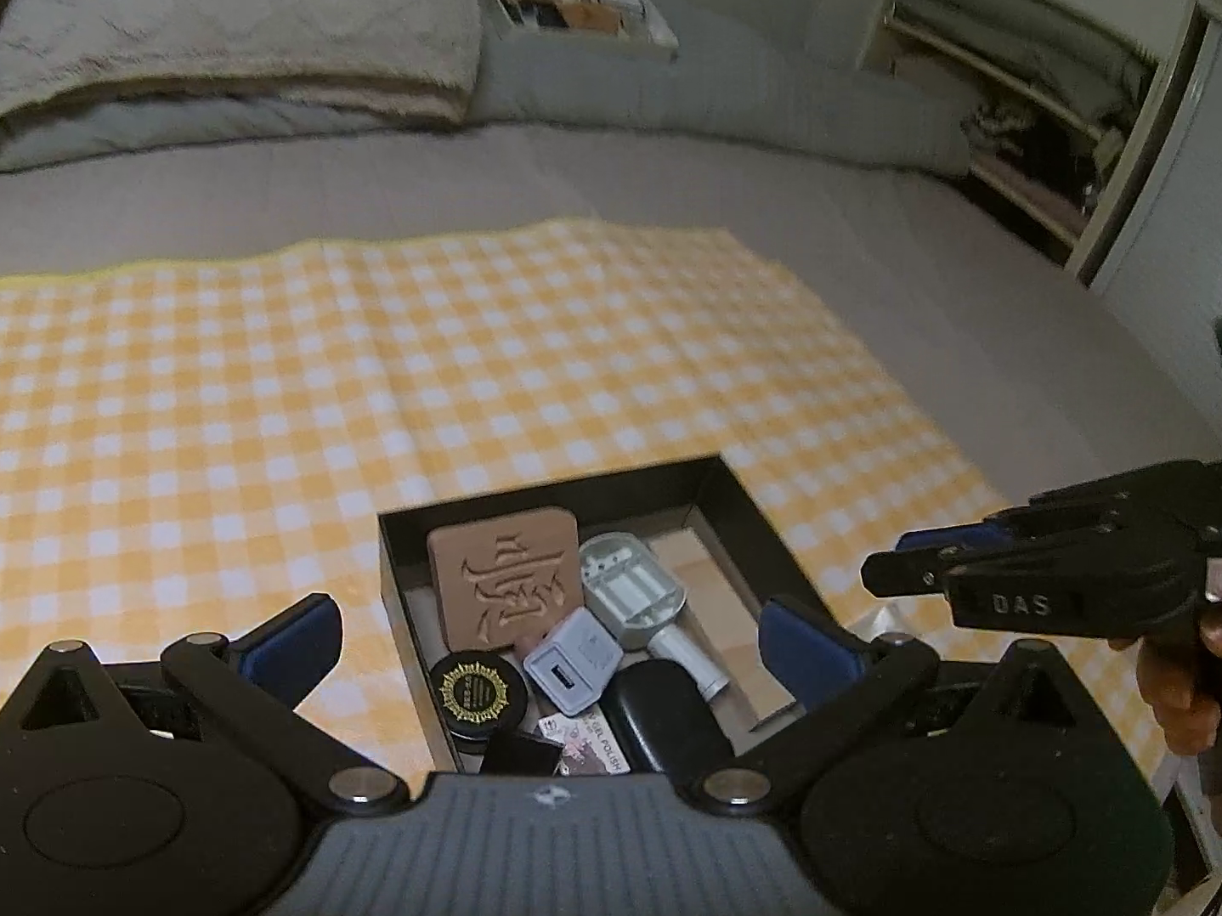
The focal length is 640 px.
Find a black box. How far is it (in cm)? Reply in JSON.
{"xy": [700, 497], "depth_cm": 37.5}
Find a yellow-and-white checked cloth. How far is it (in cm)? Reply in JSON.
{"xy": [133, 459], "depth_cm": 34.0}
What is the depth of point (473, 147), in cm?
79.9
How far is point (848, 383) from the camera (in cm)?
56.9
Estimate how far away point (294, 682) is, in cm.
11.0
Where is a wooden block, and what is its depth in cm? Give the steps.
Location: (506, 577)
Endpoints: (438, 594), (579, 567)
Size in pixels = sqrt((579 - 438)^2 + (594 - 567)^2) = 144 px
Actual size ≈ 7.3 cm
Distance from the camera = focal length * actual size / size in pixels = 640 * 7.3 / 144 = 32.4 cm
